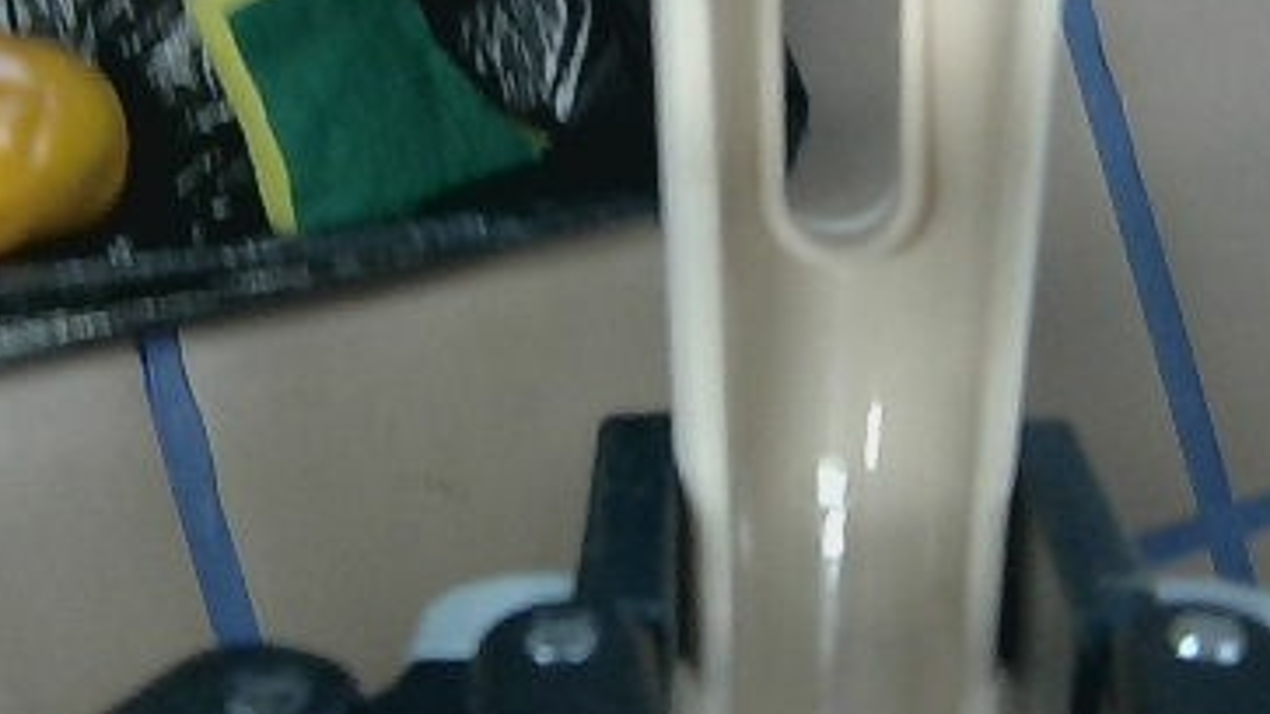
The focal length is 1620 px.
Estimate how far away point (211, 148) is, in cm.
39.4
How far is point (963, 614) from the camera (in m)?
0.152
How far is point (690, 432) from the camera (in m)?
0.142
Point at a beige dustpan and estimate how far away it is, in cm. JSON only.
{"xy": [844, 341], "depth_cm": 15.5}
